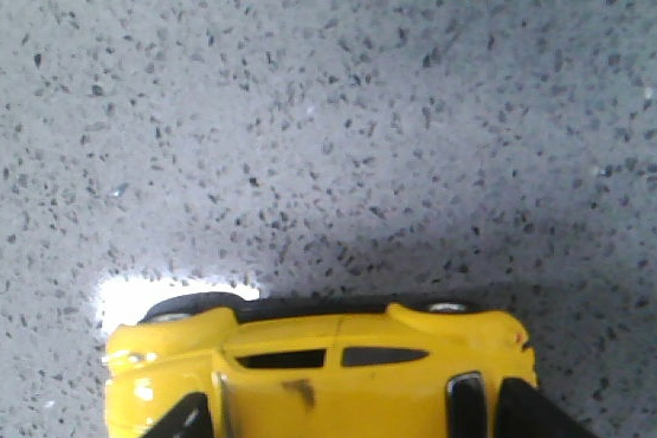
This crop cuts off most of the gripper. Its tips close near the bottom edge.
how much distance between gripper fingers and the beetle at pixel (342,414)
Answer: 6 millimeters
